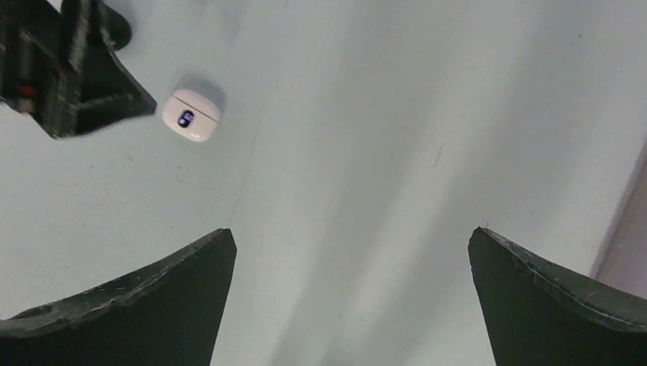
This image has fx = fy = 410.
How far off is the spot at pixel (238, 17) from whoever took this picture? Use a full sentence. Looking through the camera, the spot at pixel (238, 17) is about 17.6 inches away.
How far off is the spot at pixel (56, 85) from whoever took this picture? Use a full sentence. Looking through the camera, the spot at pixel (56, 85) is about 10.1 inches away.
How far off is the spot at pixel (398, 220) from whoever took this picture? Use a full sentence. Looking through the camera, the spot at pixel (398, 220) is about 18.3 inches away.
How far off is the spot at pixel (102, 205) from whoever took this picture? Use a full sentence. Looking through the camera, the spot at pixel (102, 205) is about 17.2 inches away.
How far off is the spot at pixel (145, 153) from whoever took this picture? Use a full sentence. Looking through the camera, the spot at pixel (145, 153) is about 17.4 inches away.
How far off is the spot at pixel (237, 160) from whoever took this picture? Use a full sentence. Looking through the camera, the spot at pixel (237, 160) is about 17.7 inches away.
